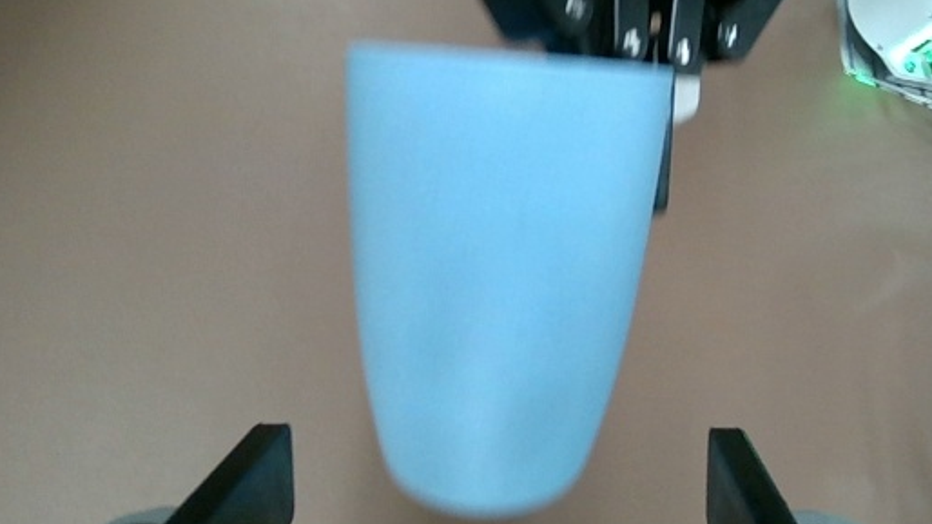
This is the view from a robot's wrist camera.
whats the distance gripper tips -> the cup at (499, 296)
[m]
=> 0.035 m
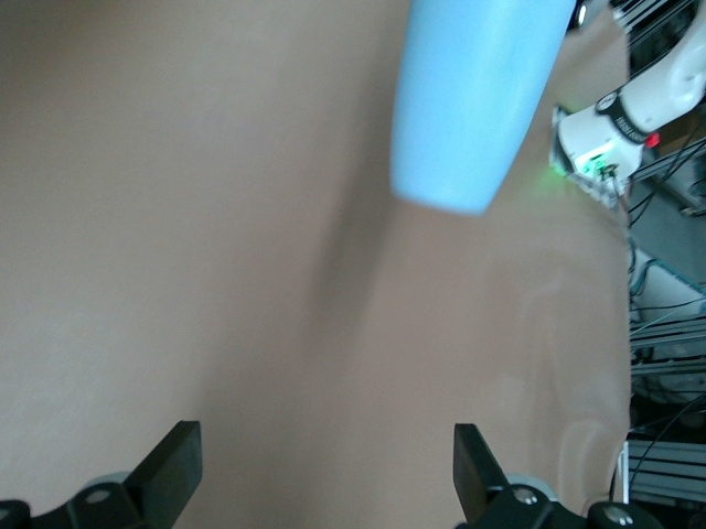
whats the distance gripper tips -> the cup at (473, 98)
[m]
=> 0.141 m
